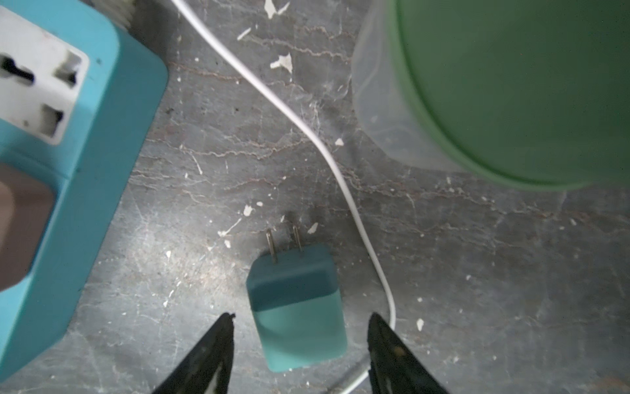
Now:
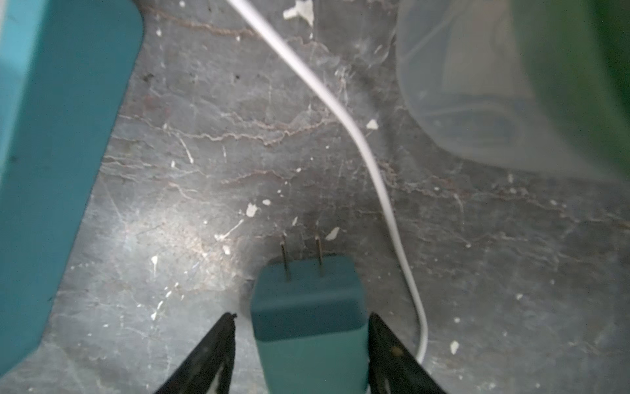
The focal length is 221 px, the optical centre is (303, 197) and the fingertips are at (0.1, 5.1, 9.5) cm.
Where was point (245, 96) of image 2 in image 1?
[243, 123]
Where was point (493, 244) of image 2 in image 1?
[441, 233]
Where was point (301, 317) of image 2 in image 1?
[287, 289]
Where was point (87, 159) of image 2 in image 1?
[121, 172]
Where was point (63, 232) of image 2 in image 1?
[97, 231]
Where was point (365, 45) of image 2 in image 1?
[330, 85]
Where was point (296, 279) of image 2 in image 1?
[282, 262]
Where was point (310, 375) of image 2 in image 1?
[296, 338]
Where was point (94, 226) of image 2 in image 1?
[121, 226]
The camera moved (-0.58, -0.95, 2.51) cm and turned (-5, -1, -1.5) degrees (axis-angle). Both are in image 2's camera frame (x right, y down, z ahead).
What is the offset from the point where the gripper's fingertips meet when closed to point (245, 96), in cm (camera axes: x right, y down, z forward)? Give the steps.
Same point in image 1: (243, 123)
Lens distortion: small
With the camera's turn undone = (243, 123) rotated by (5, 1, 1.5) degrees = (247, 100)
Shift in y = 100 − 96 = 4 px, too small to triangulate
Depth by eye ≈ 8.4 cm
Right of the camera ≈ -2.2 cm
Down from the camera ≈ -3.6 cm
Offset = (right, down, depth) − fingertips = (-2.2, -3.6, 8.4) − (0.1, 5.1, 9.5) = (-2.3, -8.7, -1.1) cm
Between the fingers? no
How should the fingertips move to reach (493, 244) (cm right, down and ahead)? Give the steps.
Same point in image 1: (441, 233)
Lens distortion: small
With the camera's turn undone = (441, 233) rotated by (5, 1, 1.5) degrees = (444, 217)
Shift in x = 444 − 493 = -49 px
Pixels from centre = 444 − 303 = 141 px
Depth = (focal length × move right − pixels from centre × move ahead) ÷ shift = (221 × (-0.58) − 141 × 2.51) ÷ (-49) = (-128.18 − 353.91) ÷ (-49) = -482.09 ÷ (-49) = 9.8 cm
Right of the camera ≈ 8.5 cm
Down from the camera ≈ 1.9 cm
Offset = (right, down, depth) − fingertips = (8.5, 1.9, 9.8) − (0.1, 5.1, 9.5) = (8.4, -3.2, 0.3) cm
Between the fingers? no
